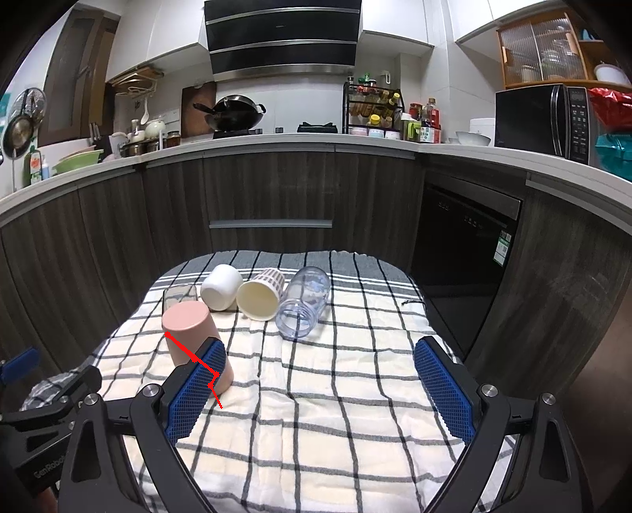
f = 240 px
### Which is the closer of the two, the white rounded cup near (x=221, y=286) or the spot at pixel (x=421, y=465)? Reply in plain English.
The spot at pixel (x=421, y=465) is closer to the camera.

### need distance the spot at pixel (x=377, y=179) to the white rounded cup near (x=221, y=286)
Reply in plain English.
~85.4 centimeters

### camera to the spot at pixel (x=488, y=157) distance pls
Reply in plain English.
It's about 47.0 centimeters away.

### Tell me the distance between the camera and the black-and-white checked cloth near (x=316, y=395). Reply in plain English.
Maybe 26.8 centimeters.

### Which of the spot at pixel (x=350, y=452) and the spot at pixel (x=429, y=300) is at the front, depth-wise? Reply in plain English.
The spot at pixel (x=350, y=452) is nearer the lens.

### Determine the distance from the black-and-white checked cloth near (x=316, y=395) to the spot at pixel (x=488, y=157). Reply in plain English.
About 66.3 centimeters, straight-line.

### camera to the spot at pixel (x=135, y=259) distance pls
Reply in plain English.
Depth: 96.4 centimeters.

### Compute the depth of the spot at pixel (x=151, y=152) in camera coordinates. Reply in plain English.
Maybe 86.3 centimeters.

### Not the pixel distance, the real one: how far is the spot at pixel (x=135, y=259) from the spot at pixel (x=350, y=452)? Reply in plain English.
Straight line: 125.5 centimeters.

